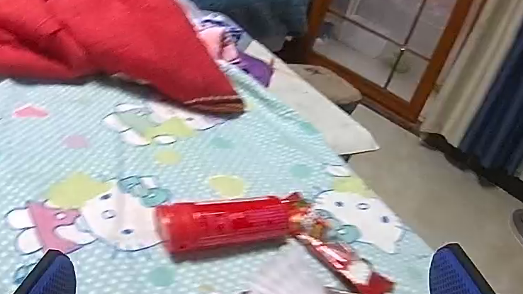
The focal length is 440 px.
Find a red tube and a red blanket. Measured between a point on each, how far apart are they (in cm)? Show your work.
Red tube: pixel (194, 224), depth: about 27.2 cm
Red blanket: pixel (5, 13), depth: about 37.4 cm
Difference in the image plane: about 27.3 cm
Depth difference = 37.4 - 27.2 = 10.2 cm
Distance = sqrt(difference in the image plane^2 + depth difference^2) = sqrt(27.3^2 + 10.2^2) = 29.1 cm
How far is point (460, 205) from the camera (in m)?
1.679
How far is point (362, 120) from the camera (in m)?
2.106
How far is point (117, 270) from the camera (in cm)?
24.5
